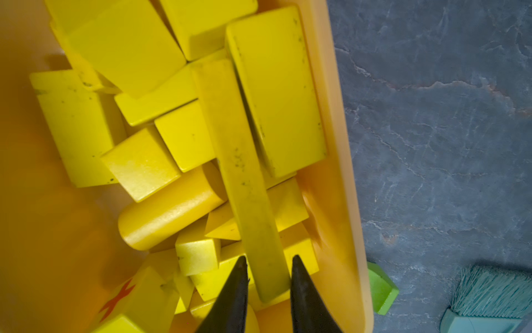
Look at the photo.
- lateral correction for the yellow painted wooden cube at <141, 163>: Left
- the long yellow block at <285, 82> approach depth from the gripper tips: 1.7 centimeters
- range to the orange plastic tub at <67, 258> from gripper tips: 11.0 centimeters
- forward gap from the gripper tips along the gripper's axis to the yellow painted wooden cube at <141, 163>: 2.7 centimeters
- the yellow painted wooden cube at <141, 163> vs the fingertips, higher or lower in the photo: Higher
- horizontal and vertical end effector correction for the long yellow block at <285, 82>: Right by 0.7 centimeters and up by 8.1 centimeters
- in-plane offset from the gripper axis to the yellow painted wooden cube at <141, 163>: Left by 6.9 centimeters and up by 4.2 centimeters
